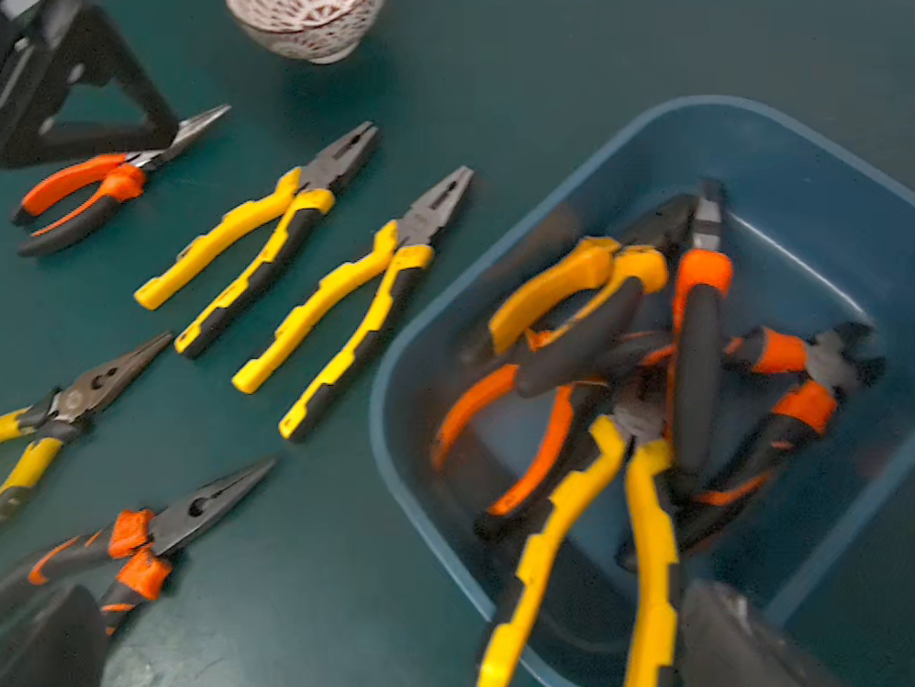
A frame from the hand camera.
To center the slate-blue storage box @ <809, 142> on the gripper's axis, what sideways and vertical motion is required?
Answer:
The move is 206 mm right and 9 mm up.
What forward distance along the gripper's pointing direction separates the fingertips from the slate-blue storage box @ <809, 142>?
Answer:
Approximately 233 mm.
